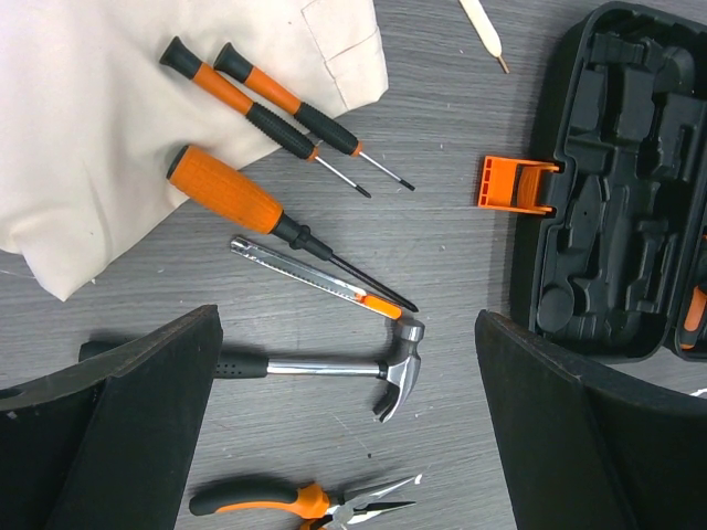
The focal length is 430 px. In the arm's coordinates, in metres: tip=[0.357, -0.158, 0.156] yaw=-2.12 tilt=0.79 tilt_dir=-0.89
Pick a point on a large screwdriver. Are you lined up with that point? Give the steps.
Large screwdriver: pixel (214, 184)
Where the gripper would land if it went straight down: (282, 263)
Offset right in the image ≈ -0.040 m
Offset up in the image ≈ 0.048 m
Image right, in the arm's axes = (cos(yaw), sin(yaw)) = (cos(-2.12), sin(-2.12)) = (-0.522, -0.853)
Image up, in the arm's axes = (-sin(yaw), cos(yaw)) = (0.853, -0.522)
Move = offset right × image right + offset up × image up = -0.040 × (-0.522, -0.853) + 0.048 × (0.853, -0.522) = (0.062, 0.009) m
Target = tip + move = (0.357, -0.158) + (0.062, 0.009) = (0.419, -0.149) m
Length of the move = √(0.062² + 0.009²) = 0.063 m
Lined up (within 0.02 m)? 0.063 ≥ 0.02, so no
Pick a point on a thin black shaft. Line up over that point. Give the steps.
Thin black shaft: pixel (335, 258)
Where the gripper would land if it went straight down: (282, 263)
Offset right in the image ≈ 0.033 m
Offset up in the image ≈ 0.002 m
Image right, in the arm's axes = (cos(yaw), sin(yaw)) = (cos(-2.12), sin(-2.12)) = (-0.522, -0.853)
Image up, in the arm's axes = (-sin(yaw), cos(yaw)) = (0.853, -0.522)
Move = offset right × image right + offset up × image up = 0.033 × (-0.522, -0.853) + 0.002 × (0.853, -0.522) = (-0.016, -0.029) m
Target = tip + move = (0.357, -0.158) + (-0.016, -0.029) = (0.341, -0.187) m
Length of the move = √((-0.016)² + (-0.029)²) = 0.033 m
Lined up already (within 0.02 m)? 0.033 ≥ 0.02, so no
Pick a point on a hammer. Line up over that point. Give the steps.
Hammer: pixel (399, 370)
Where the gripper would land if it went straight down: (282, 263)
Offset right in the image ≈ 0.078 m
Offset up in the image ≈ -0.076 m
Image right, in the arm's axes = (cos(yaw), sin(yaw)) = (cos(-2.12), sin(-2.12)) = (-0.522, -0.853)
Image up, in the arm's axes = (-sin(yaw), cos(yaw)) = (0.853, -0.522)
Move = offset right × image right + offset up × image up = 0.078 × (-0.522, -0.853) + (-0.076) × (0.853, -0.522) = (-0.106, -0.027) m
Target = tip + move = (0.357, -0.158) + (-0.106, -0.027) = (0.251, -0.185) m
Length of the move = √((-0.106)² + (-0.027)²) = 0.109 m
Lined up already (within 0.02 m)? 0.109 ≥ 0.02, so no
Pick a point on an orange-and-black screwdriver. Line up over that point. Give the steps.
Orange-and-black screwdriver: pixel (178, 55)
Where the gripper would land if it went straight down: (282, 263)
Offset right in the image ≈ -0.056 m
Offset up in the image ≈ 0.111 m
Image right, in the arm's axes = (cos(yaw), sin(yaw)) = (cos(-2.12), sin(-2.12)) = (-0.522, -0.853)
Image up, in the arm's axes = (-sin(yaw), cos(yaw)) = (0.853, -0.522)
Move = offset right × image right + offset up × image up = -0.056 × (-0.522, -0.853) + 0.111 × (0.853, -0.522) = (0.124, -0.010) m
Target = tip + move = (0.357, -0.158) + (0.124, -0.010) = (0.481, -0.168) m
Length of the move = √(0.124² + (-0.010)²) = 0.124 m
Lined up already (within 0.02 m)? 0.124 ≥ 0.02, so no
